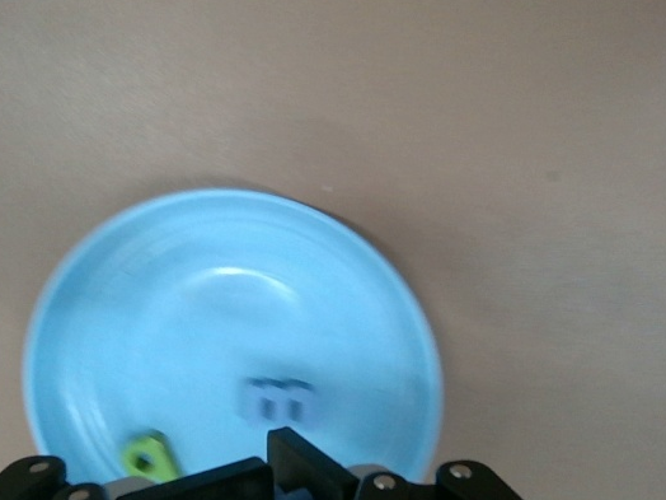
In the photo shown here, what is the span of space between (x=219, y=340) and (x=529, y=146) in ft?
0.588

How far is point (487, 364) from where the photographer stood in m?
0.256

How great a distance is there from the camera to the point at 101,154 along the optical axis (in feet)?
0.786

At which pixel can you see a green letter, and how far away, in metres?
(146,456), 0.249 metres

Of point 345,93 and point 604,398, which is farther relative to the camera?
point 604,398

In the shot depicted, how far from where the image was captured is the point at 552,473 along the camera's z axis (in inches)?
10.45

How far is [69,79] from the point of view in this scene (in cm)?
23.5

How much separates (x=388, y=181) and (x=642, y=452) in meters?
0.200

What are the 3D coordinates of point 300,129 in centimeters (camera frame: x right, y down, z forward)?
(-1.6, -5.8, 24.0)

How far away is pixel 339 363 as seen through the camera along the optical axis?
0.246 m

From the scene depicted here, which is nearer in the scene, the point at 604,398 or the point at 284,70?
the point at 284,70

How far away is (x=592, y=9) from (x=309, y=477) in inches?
9.49

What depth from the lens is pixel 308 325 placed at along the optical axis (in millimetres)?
244

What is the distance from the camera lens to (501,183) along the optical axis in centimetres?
24.5

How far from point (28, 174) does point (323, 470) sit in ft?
0.700

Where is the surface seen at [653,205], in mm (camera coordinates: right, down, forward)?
(158, -22, 249)

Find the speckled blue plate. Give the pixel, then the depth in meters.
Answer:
[219, 255], 0.236 meters

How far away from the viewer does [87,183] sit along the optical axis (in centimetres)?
24.1

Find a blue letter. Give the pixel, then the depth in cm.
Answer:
(278, 398), 24.7 cm

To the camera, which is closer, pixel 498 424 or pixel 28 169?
pixel 28 169
